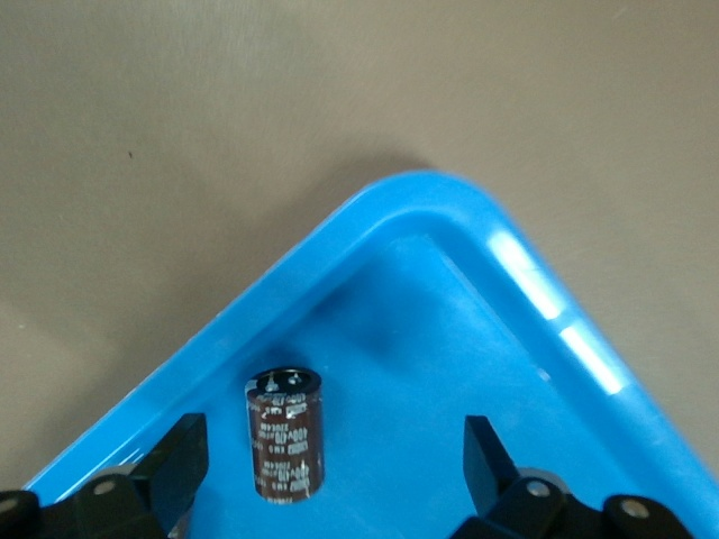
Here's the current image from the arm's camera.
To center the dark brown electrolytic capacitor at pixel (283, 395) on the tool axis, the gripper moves 0.7 inches left and 0.8 inches up.
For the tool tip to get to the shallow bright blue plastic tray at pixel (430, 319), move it 1.5 inches right, 1.6 inches up and 0.8 inches forward.
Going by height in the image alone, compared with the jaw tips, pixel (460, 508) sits lower.
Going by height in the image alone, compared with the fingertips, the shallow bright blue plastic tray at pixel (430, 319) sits higher.
